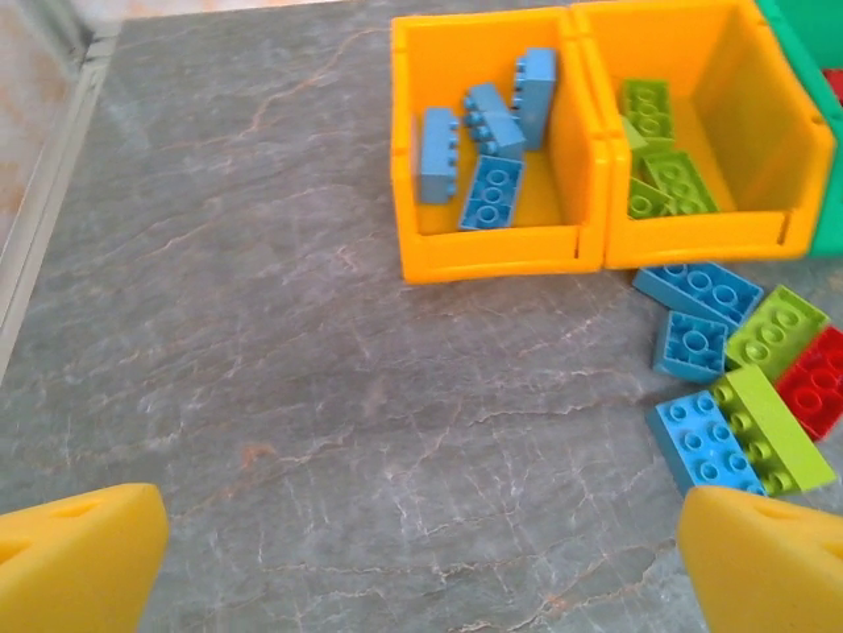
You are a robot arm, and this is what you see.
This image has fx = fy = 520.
If you spun the picture half a turn, which of the small blue lego seen at 495,183 or the long blue lego seen at 704,455 would sit lower in the frame?
The small blue lego.

Suppose the long blue lego seen at 704,455 leans over sideways onto the small blue lego seen at 495,183. Which side of the long blue lego seen at 704,455 should be propped, left or right, camera's view?
Left.

Sharing only one half of the picture, right or left, which half would mostly show the long blue lego seen at 704,455?
Right.

If the red lego seen at 809,385 and the small blue lego seen at 495,183 were packed in a box in reverse order from how the photo shows them, which side would the small blue lego seen at 495,183 be on, left or right?
Right.

If a wipe transition reveals the image starting from the left edge, is the gripper revealed before or after the red lego seen at 809,385?
Before.

